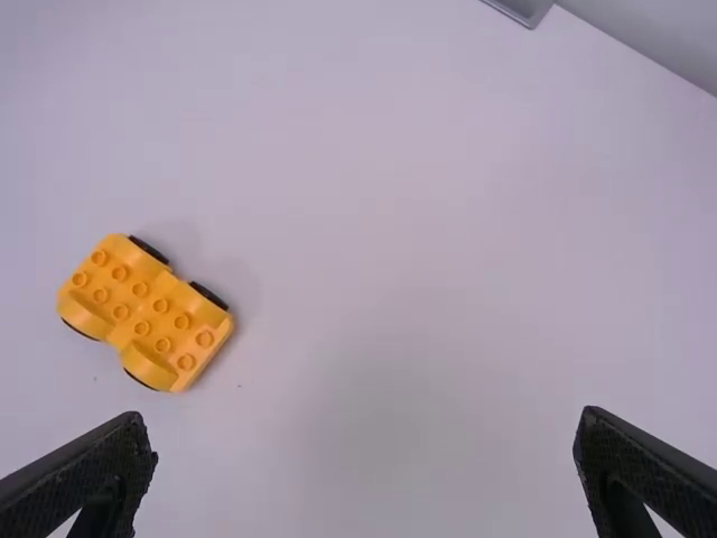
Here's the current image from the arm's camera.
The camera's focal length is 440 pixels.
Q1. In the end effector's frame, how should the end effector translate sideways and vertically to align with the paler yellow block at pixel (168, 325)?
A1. You'd move 11.0 centimetres to the left and 6.1 centimetres down.

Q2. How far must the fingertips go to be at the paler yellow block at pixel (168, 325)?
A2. Looks like 18.8 centimetres.

